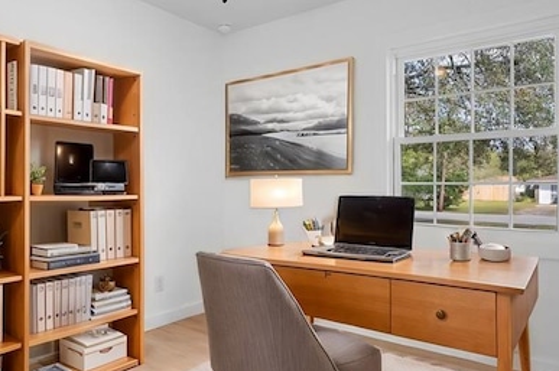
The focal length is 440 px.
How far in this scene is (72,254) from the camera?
2.50 m

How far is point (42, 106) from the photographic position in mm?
2430

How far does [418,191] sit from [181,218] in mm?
1966

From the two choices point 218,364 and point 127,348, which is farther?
point 127,348

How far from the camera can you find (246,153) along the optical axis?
13.3ft

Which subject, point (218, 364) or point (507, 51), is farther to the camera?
point (507, 51)

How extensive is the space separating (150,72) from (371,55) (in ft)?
5.77

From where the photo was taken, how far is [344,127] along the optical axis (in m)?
3.52

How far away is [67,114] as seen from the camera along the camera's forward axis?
2.57 metres

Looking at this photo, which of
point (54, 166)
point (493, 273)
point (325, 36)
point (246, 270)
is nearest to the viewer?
point (246, 270)

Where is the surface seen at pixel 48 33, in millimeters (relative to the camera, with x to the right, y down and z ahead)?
(-1535, -1004, 2810)

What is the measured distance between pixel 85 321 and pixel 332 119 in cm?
233

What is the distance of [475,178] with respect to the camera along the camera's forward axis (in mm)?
3081

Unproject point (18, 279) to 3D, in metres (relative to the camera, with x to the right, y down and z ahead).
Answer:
(-1.39, 0.50, 2.23)

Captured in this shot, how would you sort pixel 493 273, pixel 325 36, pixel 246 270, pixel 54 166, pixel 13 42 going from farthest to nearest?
pixel 325 36, pixel 54 166, pixel 13 42, pixel 493 273, pixel 246 270

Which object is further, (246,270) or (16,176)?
(16,176)

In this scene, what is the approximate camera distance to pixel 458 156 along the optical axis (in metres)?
3.15

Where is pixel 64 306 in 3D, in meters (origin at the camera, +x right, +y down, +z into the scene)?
(-1.28, 0.72, 2.51)

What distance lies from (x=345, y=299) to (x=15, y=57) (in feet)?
7.07

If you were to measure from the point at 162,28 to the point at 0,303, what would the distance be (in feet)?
8.06

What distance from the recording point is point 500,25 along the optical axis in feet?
9.60

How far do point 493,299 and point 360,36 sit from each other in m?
2.41

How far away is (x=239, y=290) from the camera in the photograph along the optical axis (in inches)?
60.4
